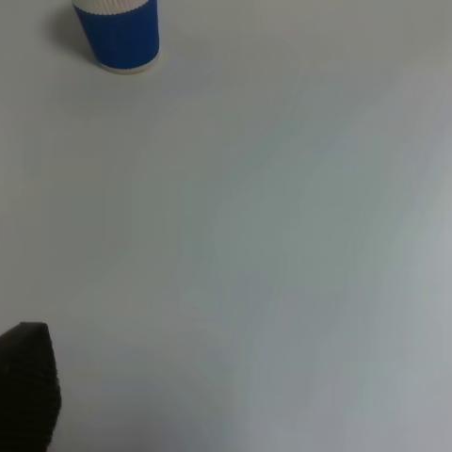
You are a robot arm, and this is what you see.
Which way to the paper cup from the tool tip, left or right?
Left.
Along the viewing direction, how far away is the paper cup?
47.9 centimeters.
